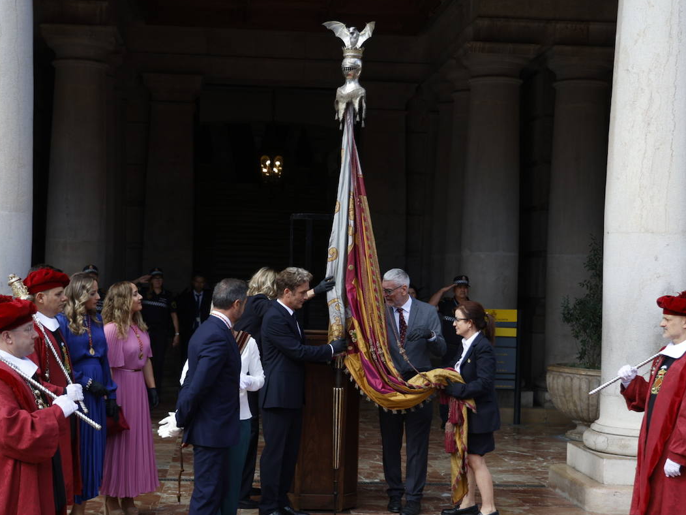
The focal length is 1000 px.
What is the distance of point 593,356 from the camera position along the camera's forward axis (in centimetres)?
1104

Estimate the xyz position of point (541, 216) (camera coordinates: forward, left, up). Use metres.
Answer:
(16.13, -3.18, 0.66)

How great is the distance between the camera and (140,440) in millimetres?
7163

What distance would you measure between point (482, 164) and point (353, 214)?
6.88 m

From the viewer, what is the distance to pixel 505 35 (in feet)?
44.7

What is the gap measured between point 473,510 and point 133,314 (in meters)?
3.01

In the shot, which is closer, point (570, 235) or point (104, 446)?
point (104, 446)

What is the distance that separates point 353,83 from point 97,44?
6.68 meters

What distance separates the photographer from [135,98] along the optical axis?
1726 cm

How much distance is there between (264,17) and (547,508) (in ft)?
34.8

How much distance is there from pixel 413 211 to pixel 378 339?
35.4 feet

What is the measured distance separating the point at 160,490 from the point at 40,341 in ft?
9.58

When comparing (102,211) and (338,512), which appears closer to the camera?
(338,512)

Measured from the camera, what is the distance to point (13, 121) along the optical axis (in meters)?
7.85

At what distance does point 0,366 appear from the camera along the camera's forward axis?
460cm

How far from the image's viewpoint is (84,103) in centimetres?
1329

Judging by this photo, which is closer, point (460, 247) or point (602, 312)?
point (602, 312)

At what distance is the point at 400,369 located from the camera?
771 centimetres

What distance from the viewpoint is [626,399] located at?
266 inches

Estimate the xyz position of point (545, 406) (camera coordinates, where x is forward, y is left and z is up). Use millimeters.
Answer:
(13907, -2801, -2059)

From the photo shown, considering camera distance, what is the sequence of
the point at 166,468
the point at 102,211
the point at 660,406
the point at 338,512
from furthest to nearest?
the point at 102,211, the point at 166,468, the point at 338,512, the point at 660,406

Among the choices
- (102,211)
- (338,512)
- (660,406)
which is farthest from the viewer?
(102,211)

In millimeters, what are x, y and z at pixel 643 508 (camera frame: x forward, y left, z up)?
(6196, -1853, -1543)
